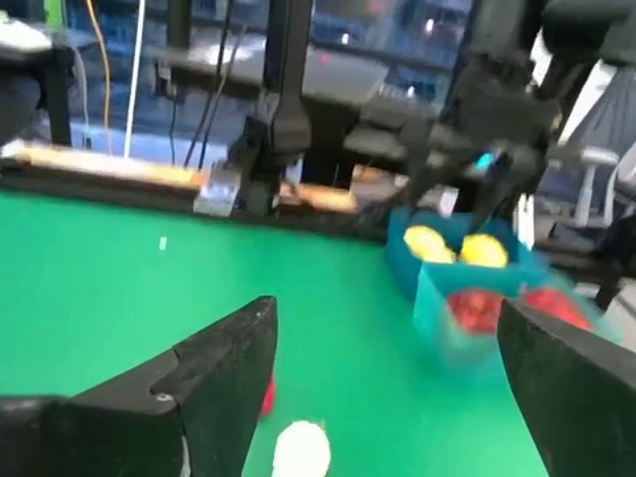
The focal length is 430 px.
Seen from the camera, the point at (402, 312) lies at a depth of 501 millimetres.
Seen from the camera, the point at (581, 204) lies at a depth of 1980 millimetres.
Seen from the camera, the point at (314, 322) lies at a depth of 459 millimetres.
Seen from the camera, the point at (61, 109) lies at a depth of 2020 millimetres.
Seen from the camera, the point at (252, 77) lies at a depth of 883 millimetres.
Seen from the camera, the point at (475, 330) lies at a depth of 385 millimetres.
